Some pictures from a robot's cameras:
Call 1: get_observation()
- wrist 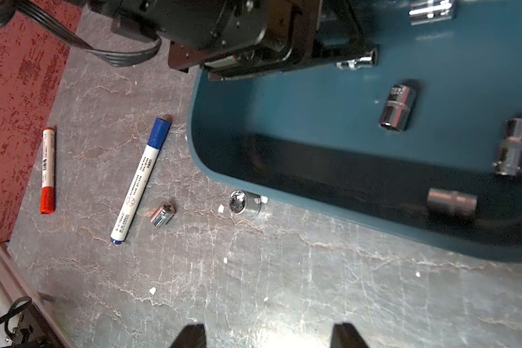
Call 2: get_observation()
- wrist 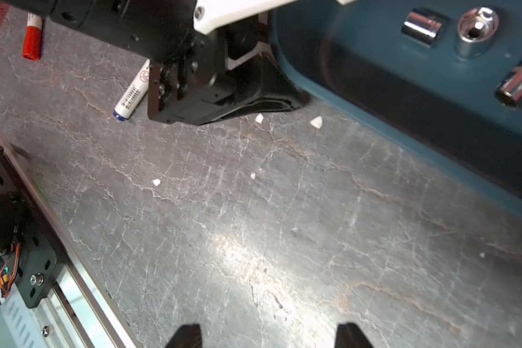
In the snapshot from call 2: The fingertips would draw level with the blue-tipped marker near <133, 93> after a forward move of 24 cm.
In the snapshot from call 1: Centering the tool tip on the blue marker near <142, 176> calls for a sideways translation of 14 cm left.
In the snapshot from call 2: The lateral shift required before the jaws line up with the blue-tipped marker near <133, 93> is 13 cm left.
